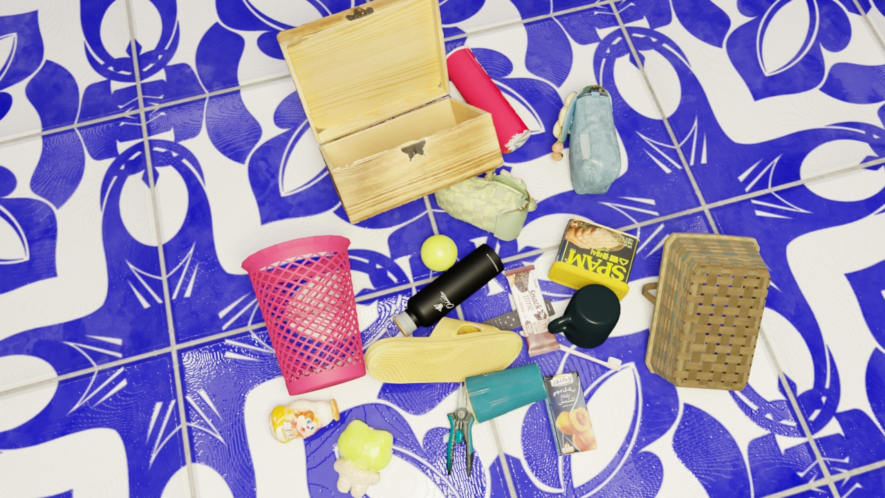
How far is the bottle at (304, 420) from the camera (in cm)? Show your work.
Opposite edges: (270, 427), (338, 410)
Physical span across the view ≈ 11.5 cm
Span in pixels = √((338 − 270)² + (427 − 410)²) = 70 px
Focal length ≈ 630 px
Distance from the camera = focal length × physical span ÷ span in pixels = 630 × 11.5 ÷ 70 = 103.5 cm
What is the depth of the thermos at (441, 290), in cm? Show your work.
Opposite edges: (399, 329), (496, 253)
Physical span across the view ≈ 21.5 cm
Span in pixels = √((496 − 399)² + (329 − 253)²) = 123 px
Distance from the camera = focal length × physical span ÷ span in pixels = 630 × 21.5 ÷ 123 = 110.1 cm
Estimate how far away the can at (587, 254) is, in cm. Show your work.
Opposite edges: (558, 248), (631, 270)
Physical span across the view ≈ 13.4 cm
Span in pixels = √((631 − 558)² + (270 − 248)²) = 76 px
Distance from the camera = focal length × physical span ÷ span in pixels = 630 × 13.4 ÷ 76 = 111.1 cm
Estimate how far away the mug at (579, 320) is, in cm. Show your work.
Opposite edges: (612, 290), (569, 341)
Physical span across the view ≈ 11.1 cm
Span in pixels = √((612 − 569)² + (341 − 290)²) = 67 px
Distance from the camera = focal length × physical span ÷ span in pixels = 630 × 11.1 ÷ 67 = 104.4 cm
